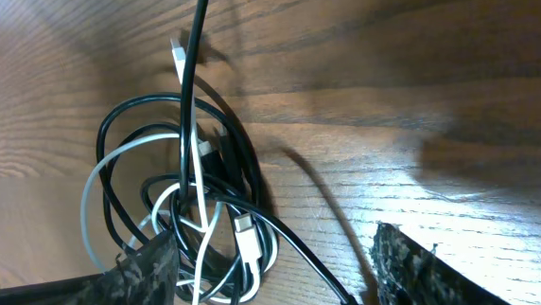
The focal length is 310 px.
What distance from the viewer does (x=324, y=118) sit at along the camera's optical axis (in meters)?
0.129

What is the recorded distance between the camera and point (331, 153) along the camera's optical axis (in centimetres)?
13.1

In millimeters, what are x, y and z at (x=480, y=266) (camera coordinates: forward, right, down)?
(108, 74, 40)

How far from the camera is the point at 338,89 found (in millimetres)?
123

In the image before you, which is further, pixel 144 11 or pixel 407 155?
pixel 144 11

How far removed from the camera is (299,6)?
124 mm

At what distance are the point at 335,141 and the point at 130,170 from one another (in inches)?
6.71

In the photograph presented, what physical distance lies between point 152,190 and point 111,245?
0.113m

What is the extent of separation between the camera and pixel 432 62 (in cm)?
10.1

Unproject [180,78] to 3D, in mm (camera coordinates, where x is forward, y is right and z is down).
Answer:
(169, -50, -41)

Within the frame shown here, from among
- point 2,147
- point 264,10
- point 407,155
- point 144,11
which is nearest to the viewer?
point 407,155

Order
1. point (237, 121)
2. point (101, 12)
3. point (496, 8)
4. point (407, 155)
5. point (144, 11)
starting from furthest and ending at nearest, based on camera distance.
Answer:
1. point (101, 12)
2. point (144, 11)
3. point (237, 121)
4. point (407, 155)
5. point (496, 8)

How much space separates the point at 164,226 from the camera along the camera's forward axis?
200 mm

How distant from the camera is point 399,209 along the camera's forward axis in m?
0.120

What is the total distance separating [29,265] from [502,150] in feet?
2.085

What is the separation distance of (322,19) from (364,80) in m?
0.029

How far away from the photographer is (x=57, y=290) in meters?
0.176

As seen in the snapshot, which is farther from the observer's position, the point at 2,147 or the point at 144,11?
the point at 2,147

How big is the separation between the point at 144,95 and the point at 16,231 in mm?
471

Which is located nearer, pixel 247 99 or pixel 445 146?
pixel 445 146

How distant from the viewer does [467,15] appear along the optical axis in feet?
0.305

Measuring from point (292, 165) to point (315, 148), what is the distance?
15 mm

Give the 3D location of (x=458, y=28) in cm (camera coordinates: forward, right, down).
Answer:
(9.5, 5.9, -3.9)
